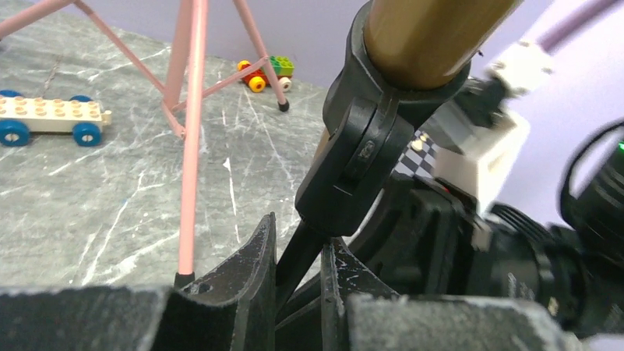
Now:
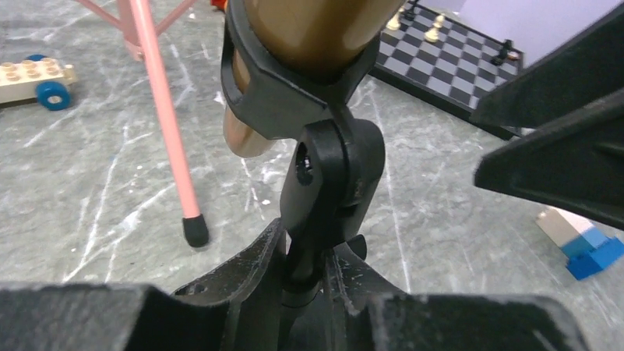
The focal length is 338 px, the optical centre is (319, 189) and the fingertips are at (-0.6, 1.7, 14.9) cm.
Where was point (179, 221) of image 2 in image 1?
[171, 273]
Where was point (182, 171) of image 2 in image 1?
[189, 222]
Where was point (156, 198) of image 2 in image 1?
[154, 246]
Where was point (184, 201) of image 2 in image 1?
[182, 254]
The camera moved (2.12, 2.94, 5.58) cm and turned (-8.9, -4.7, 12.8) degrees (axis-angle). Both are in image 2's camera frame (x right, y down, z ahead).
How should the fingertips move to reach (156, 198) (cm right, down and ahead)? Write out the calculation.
Same point in image 1: (154, 246)
Lens distortion: small
Corrected for the turn = (154, 246) rotated by (8.9, 4.7, -12.8) degrees = (200, 222)
Shift in x = 200 - 156 = 44 px
Pixels from centre = 200 - 319 = -119 px
Depth = (focal length × move right - pixels from centre × move ahead) / shift = (338 × 2.12 - (-119) × 5.58) / 44 = (716.56 - (-664.02)) / 44 = 1380.58 / 44 = 31.4 cm
Right of the camera ≈ -15.3 cm
Down from the camera ≈ 0.8 cm
From the fingertips = (right, down, depth) - fingertips = (-15.3, 0.8, 31.4) - (-0.6, 1.7, 14.9) = (-14.7, -0.9, 16.5) cm
Between the fingers? no
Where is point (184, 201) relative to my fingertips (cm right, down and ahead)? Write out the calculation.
Same point in image 1: (182, 254)
Lens distortion: small
Corrected for the turn = (182, 254) rotated by (8.9, 4.7, -12.8) degrees = (227, 224)
Shift in x = 227 - 184 = 43 px
Pixels from centre = 227 - 319 = -92 px
Depth = (focal length × move right - pixels from centre × move ahead) / shift = (338 × 2.12 - (-92) × 5.58) / 43 = (716.56 - (-513.36)) / 43 = 1229.92 / 43 = 28.6 cm
Right of the camera = (x - centre x) × depth / focal length = (184 - 319) × 28.6 / 338 = -11.4 cm
Down from the camera = (y - centre y) × depth / focal length = (201 - 189) × 28.6 / 338 = 1.0 cm
From the fingertips = (right, down, depth) - fingertips = (-11.4, 1.0, 28.6) - (-0.6, 1.7, 14.9) = (-10.8, -0.7, 13.7) cm
Between the fingers? no
